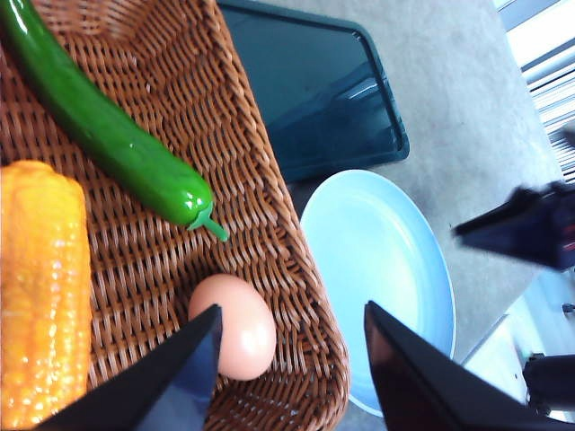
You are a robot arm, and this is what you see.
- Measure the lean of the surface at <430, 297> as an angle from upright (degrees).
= 38
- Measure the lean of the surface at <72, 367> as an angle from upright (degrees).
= 56
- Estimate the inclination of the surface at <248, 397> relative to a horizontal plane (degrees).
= 63
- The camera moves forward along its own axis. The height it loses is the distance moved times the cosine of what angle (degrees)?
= 43
